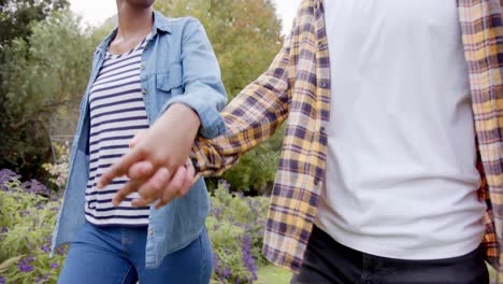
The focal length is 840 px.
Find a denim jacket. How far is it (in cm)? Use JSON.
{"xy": [162, 87], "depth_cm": 222.2}
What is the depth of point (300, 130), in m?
1.767
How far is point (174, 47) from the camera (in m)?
2.281
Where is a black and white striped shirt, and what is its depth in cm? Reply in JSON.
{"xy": [115, 135], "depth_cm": 220.9}
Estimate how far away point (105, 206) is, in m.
2.215
